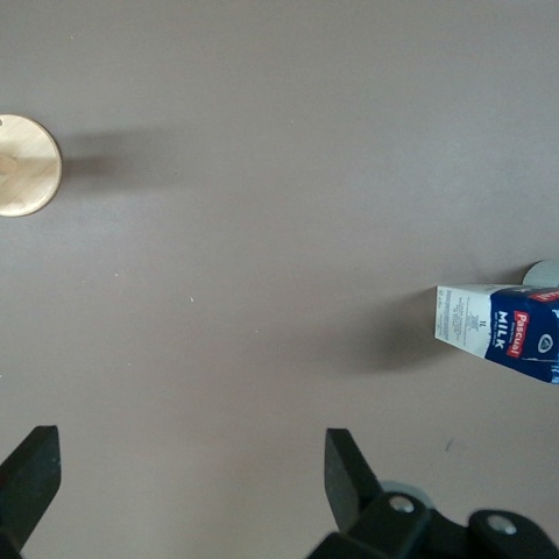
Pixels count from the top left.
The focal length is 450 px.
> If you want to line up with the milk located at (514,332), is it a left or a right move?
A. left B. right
B
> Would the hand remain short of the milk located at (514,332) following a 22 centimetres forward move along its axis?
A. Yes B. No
A
